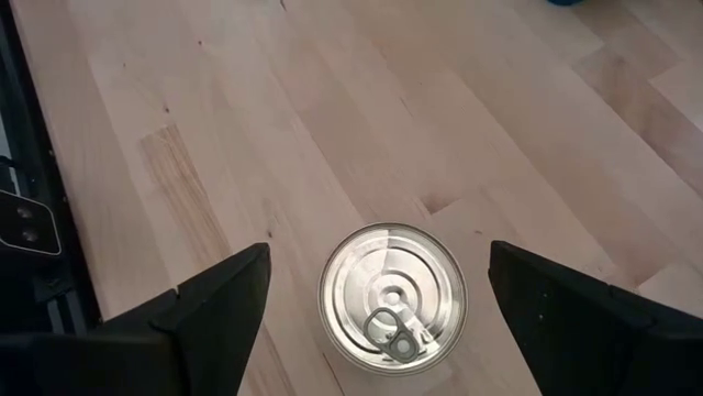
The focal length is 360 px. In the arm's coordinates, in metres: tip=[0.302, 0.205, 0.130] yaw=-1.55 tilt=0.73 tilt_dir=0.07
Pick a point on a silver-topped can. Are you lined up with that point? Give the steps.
Silver-topped can: pixel (392, 296)
Going straight down, the gripper lands at: (374, 295)
Offset right in the picture ≈ 0.011 m
Offset up in the picture ≈ 0.000 m
Picture right, in the arm's axes = (cos(yaw), sin(yaw)) = (cos(-1.55), sin(-1.55)) = (0.021, -1.000)
Picture up, in the arm's axes = (-sin(yaw), cos(yaw)) = (1.000, 0.021)
Move = offset right × picture right + offset up × picture up = 0.011 × (0.021, -1.000) + 0.000 × (1.000, 0.021) = (0.000, -0.011) m
Goal = tip + move = (0.302, 0.205) + (0.000, -0.011) = (0.302, 0.194) m
Length of the move = √(0.000² + (-0.011)²) = 0.011 m
Lined up (within 0.02 m)? 0.011 < 0.02, so yes
